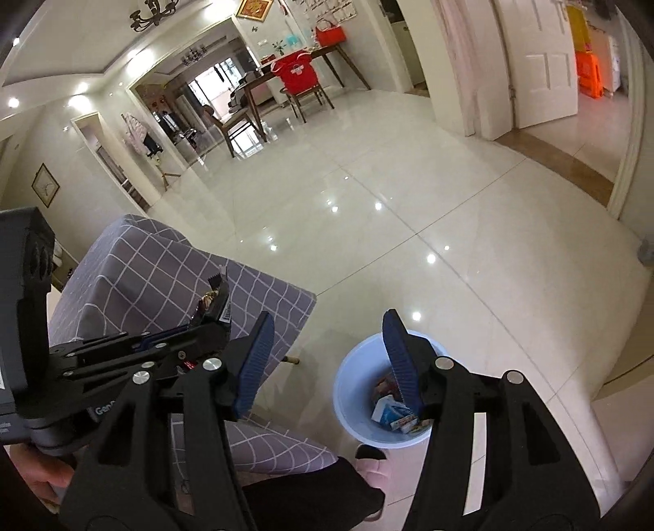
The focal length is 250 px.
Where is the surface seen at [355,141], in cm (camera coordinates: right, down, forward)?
(19.7, -80.7, 173.0)

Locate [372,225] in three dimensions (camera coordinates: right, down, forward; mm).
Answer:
(192, -112, 1101)

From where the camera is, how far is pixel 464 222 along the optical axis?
2.968 ft

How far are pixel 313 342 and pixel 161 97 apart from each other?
536.5cm

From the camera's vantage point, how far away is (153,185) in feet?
10.86

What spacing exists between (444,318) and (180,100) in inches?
217.15

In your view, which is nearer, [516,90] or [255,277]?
[255,277]

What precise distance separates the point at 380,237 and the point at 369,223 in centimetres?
10.8

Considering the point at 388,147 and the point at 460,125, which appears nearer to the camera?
the point at 460,125

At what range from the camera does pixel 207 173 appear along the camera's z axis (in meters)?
2.87

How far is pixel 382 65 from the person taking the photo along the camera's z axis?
2.02 metres

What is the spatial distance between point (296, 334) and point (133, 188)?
419.5 cm

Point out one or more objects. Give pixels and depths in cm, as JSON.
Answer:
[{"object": "pink slipper", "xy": [374, 464], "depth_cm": 47.4}]

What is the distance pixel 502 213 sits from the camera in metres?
0.85

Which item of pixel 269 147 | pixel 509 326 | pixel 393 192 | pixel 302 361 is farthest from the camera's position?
pixel 269 147

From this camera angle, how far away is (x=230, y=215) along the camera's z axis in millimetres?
1751

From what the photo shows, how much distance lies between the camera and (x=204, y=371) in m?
0.07

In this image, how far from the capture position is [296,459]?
0.907 feet
